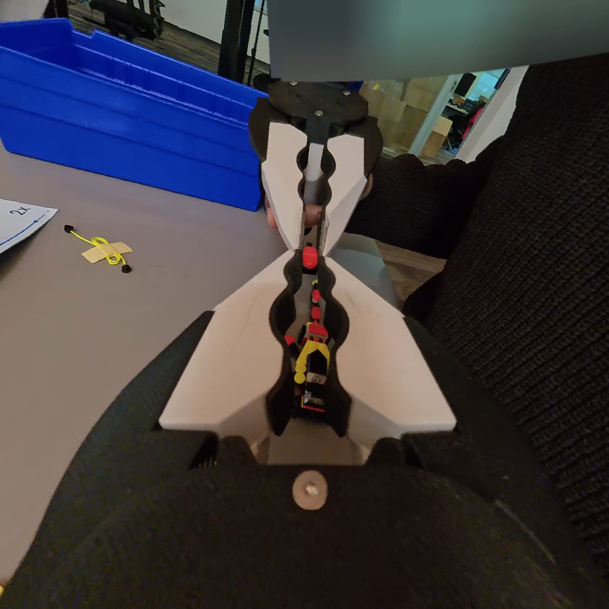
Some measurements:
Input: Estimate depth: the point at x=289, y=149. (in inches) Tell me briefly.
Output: In camera coordinates, the point at x=289, y=149 has a depth of 7.0 in.
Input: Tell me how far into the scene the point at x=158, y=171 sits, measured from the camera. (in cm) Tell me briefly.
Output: The point at x=158, y=171 is at a depth of 34.4 cm.
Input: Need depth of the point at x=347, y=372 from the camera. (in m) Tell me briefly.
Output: The point at x=347, y=372 has a depth from the camera of 0.077 m.
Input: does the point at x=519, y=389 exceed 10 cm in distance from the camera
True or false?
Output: true
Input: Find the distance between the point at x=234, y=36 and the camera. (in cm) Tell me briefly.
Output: The point at x=234, y=36 lies at roughly 121.3 cm from the camera.
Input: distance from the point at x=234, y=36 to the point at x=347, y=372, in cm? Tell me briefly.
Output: Measured point to point, the point at x=234, y=36 and the point at x=347, y=372 are 165.2 cm apart.
